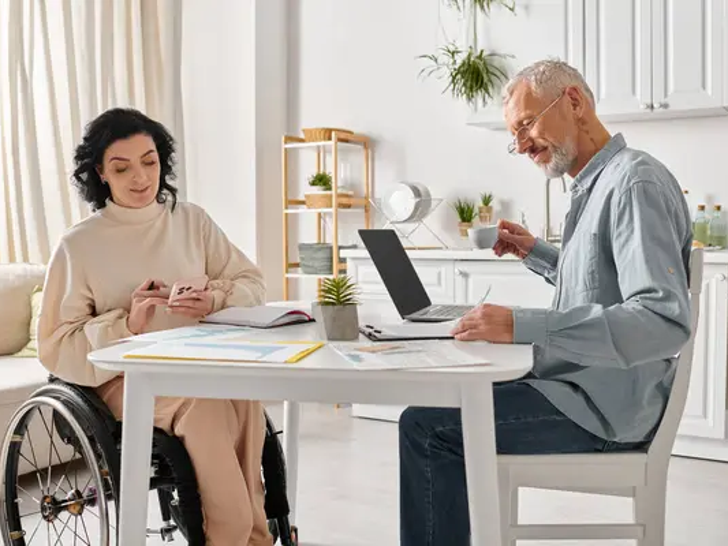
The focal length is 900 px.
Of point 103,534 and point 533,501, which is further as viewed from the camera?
point 533,501

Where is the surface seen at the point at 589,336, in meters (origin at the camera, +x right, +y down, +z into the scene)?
(0.39, 0.11, 1.54)

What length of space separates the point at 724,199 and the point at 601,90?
2.44 ft

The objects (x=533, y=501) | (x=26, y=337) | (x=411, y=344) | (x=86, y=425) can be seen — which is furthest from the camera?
(x=26, y=337)

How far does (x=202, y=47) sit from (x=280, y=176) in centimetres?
86

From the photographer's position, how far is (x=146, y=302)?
2.04 metres

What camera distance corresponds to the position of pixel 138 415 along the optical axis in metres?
1.58

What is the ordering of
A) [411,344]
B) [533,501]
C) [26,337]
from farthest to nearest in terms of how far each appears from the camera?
1. [26,337]
2. [533,501]
3. [411,344]

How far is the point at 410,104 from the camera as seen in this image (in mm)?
4789

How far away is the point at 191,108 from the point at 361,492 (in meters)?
2.82

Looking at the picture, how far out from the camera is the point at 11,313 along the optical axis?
360 centimetres

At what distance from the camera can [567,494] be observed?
10.3 feet

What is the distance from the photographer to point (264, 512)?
2.14 metres

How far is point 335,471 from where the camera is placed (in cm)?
341

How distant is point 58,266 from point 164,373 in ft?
2.50

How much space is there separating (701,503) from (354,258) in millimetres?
1960

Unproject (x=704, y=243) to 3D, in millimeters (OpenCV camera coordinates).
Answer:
(1485, -128, 3917)

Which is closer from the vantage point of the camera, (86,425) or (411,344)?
(411,344)

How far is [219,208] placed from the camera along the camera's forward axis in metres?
5.12

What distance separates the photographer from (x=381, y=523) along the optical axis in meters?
2.84

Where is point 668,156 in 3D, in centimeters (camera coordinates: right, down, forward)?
(139, -53, 410)

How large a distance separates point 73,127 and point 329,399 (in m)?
3.36
